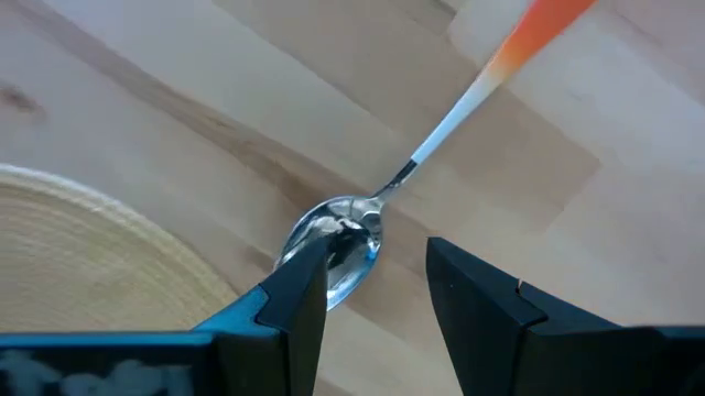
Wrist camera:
Measured from the camera, the spoon at pixel column 343, row 242 is 169 millimetres away.
The depth of pixel column 532, row 296 is 70 millimetres.
From the viewpoint of this photo, pixel column 559, row 47 is 156 millimetres away.
Of pixel column 479, row 312 and pixel column 494, row 110, the lower depth value goes to pixel column 479, row 312.
Pixel column 630, row 251 lies at roughly 174 millimetres from the camera.
